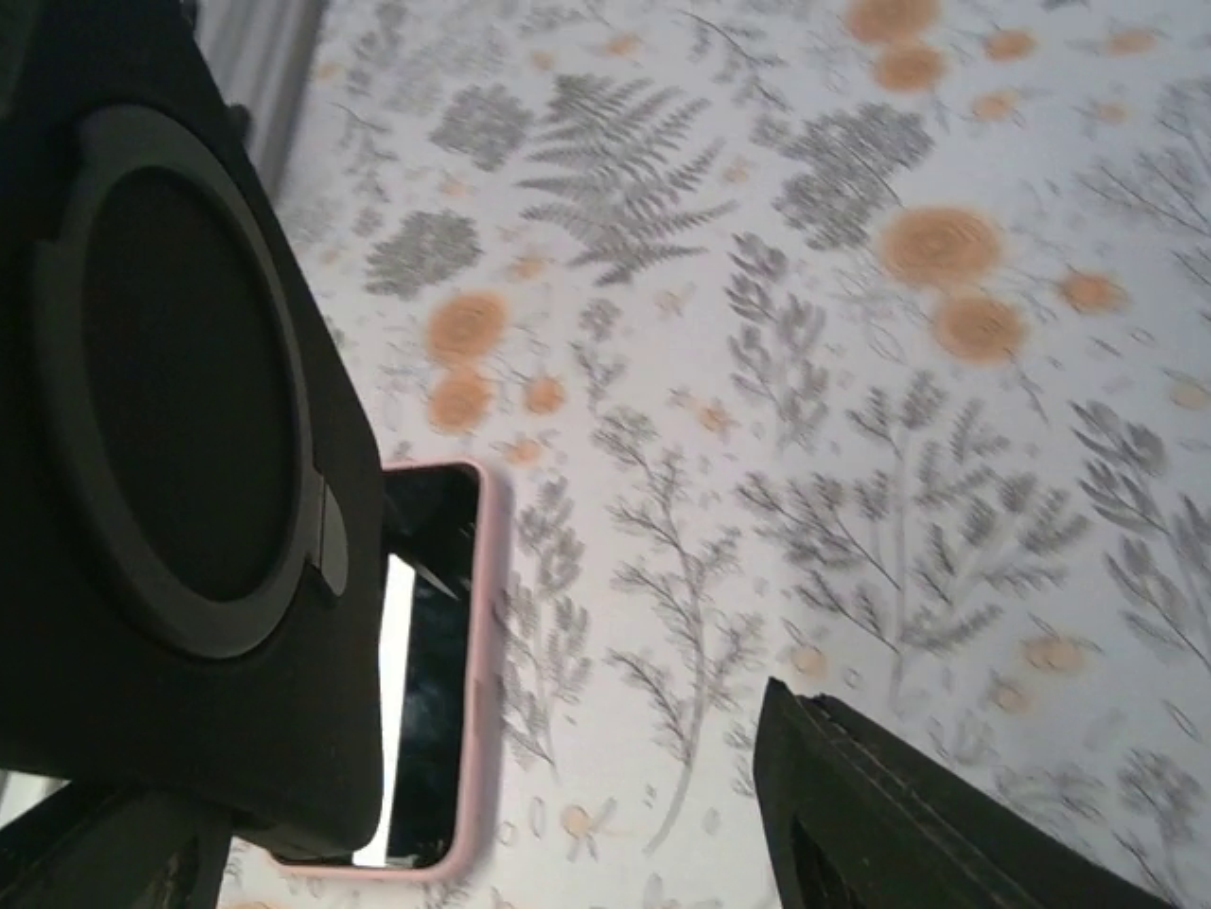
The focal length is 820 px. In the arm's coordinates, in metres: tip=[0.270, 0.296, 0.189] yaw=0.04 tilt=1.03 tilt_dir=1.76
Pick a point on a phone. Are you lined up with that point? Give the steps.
Phone: pixel (445, 525)
Spot straight below the gripper: (668, 890)
Error right in the picture: about -0.070 m
Error up in the picture: about 0.126 m
Picture right, in the arm's axes = (cos(yaw), sin(yaw)) = (cos(0.04), sin(0.04)) = (0.999, 0.040)
Picture up, in the arm's axes = (-sin(yaw), cos(yaw)) = (-0.040, 0.999)
Move = error right * picture right + error up * picture up = -0.070 * (0.999, 0.040) + 0.126 * (-0.040, 0.999) = (-0.075, 0.123) m
Goal = tip + move = (0.270, 0.296) + (-0.075, 0.123) = (0.195, 0.419) m
Distance to move = sqrt((-0.075)^2 + 0.123^2) = 0.144 m
Lined up (within 0.02 m)? 0.144 >= 0.02, so no
